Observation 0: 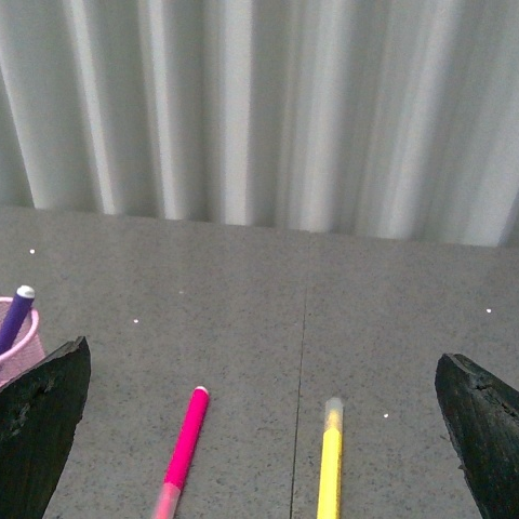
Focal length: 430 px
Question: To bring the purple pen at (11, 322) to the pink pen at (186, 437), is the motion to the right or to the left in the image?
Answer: Right.

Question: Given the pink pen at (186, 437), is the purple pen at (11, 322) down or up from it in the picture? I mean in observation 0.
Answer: Up.

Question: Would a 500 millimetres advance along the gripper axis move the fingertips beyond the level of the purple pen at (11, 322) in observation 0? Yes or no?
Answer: Yes.

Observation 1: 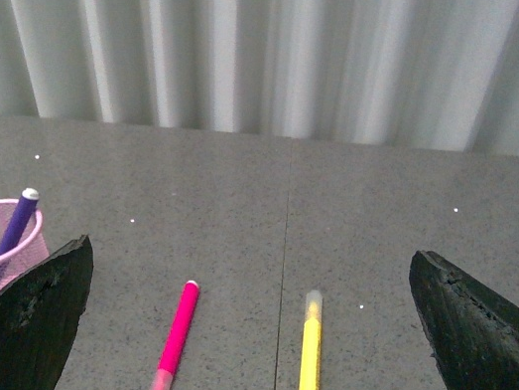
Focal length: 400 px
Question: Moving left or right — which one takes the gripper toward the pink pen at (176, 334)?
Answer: Left.

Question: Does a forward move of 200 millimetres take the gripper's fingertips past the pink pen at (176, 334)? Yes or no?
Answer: Yes.

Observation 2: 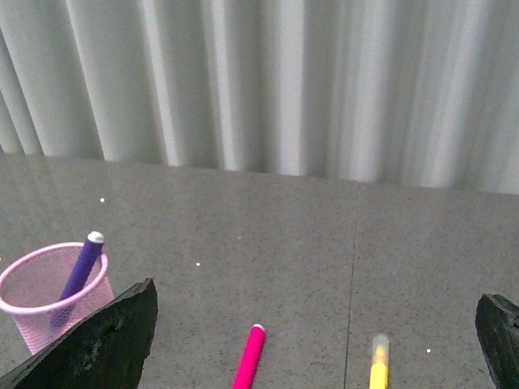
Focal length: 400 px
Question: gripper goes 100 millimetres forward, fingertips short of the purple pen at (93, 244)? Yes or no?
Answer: Yes.

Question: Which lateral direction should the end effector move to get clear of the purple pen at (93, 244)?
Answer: Right.

